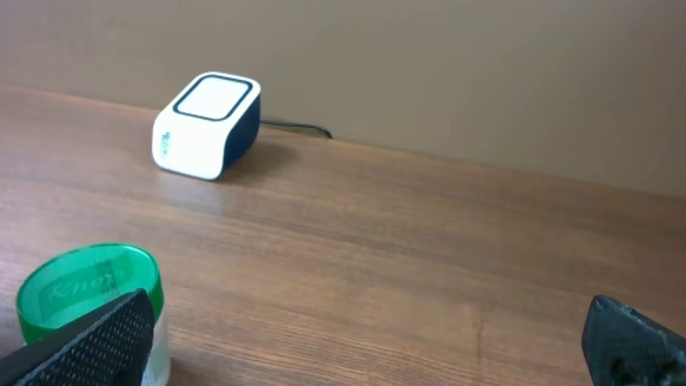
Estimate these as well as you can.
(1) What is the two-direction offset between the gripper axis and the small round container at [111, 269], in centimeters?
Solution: left 13.9, then down 8.6
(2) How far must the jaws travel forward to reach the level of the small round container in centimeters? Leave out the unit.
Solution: 11.9
